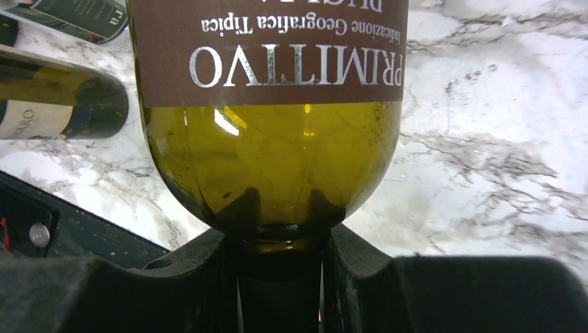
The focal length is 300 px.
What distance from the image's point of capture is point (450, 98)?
0.25m

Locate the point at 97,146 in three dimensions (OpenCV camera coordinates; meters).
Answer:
(-0.227, -0.025, 0.341)

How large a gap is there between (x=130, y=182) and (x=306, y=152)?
329mm

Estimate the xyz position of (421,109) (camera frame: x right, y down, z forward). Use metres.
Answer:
(0.110, -0.051, 0.260)

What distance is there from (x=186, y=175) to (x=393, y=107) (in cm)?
5.4

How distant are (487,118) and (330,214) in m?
0.23

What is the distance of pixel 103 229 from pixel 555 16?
0.48 m

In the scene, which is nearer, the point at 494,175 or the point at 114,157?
the point at 494,175

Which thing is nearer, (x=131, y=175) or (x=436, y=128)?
(x=436, y=128)

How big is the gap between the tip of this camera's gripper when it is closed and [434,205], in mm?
173

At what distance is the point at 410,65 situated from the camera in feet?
0.85

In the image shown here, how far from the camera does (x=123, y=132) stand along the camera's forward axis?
33.1cm

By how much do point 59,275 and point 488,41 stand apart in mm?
303

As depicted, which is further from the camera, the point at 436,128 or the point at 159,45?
the point at 436,128

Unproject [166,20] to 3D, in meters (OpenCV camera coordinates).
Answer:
(-0.027, -0.031, 0.062)

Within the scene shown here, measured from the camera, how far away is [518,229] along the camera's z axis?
0.825 ft

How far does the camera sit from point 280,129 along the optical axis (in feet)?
0.20

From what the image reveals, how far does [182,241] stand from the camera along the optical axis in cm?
32.7

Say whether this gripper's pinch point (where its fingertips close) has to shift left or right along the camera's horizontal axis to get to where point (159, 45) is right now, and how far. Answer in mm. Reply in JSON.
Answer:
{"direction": "left", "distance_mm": 24}

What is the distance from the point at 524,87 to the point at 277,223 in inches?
10.43

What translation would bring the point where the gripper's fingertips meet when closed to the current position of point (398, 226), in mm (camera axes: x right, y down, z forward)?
(99, 34, 124)

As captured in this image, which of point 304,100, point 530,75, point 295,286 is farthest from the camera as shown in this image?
point 530,75

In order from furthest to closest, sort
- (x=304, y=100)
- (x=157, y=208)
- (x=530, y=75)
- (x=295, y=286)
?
(x=157, y=208), (x=530, y=75), (x=295, y=286), (x=304, y=100)

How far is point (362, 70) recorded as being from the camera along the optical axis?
6.5 centimetres

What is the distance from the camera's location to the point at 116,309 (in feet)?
0.14

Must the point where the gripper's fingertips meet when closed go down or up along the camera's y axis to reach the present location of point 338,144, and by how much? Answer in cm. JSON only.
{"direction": "up", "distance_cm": 2.4}

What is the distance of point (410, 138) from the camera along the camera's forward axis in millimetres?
264
